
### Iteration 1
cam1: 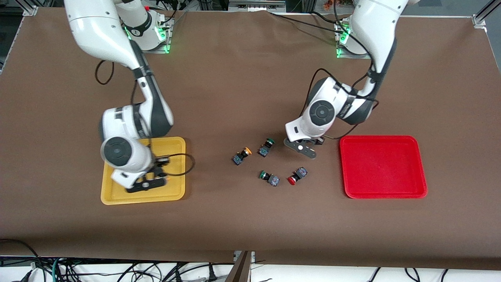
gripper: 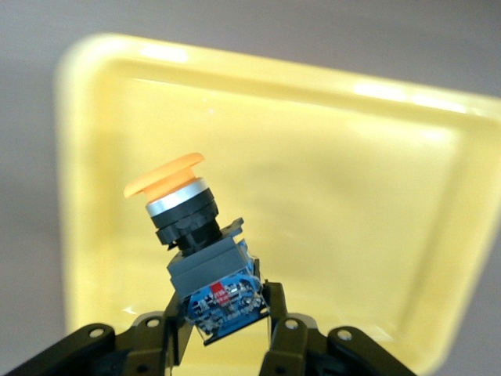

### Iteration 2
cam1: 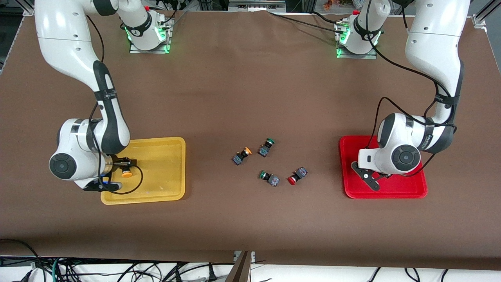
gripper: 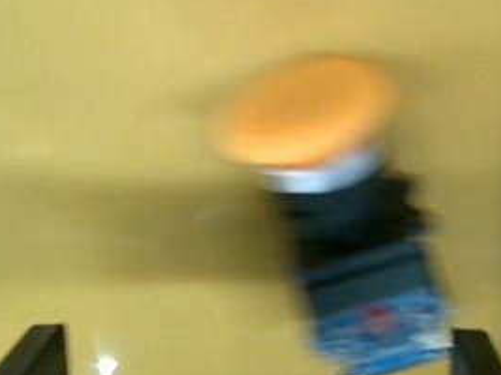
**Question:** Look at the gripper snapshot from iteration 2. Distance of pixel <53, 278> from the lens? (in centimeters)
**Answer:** 21.8 cm.

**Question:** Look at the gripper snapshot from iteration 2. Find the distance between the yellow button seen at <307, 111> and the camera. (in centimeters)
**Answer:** 16.9 cm.

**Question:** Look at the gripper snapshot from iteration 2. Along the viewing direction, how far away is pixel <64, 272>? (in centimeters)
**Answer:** 21.7 cm.

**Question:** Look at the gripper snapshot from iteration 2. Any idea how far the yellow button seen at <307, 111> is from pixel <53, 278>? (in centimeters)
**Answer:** 9.5 cm.

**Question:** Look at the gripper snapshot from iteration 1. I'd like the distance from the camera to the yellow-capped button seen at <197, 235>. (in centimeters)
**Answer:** 13.3 cm.

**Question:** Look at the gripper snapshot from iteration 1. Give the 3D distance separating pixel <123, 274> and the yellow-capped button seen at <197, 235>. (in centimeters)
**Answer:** 16.1 cm.

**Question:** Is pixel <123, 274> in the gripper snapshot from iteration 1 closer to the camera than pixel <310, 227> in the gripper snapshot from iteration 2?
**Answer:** No.

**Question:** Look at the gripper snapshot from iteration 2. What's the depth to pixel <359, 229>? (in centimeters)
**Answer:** 17.6 cm.

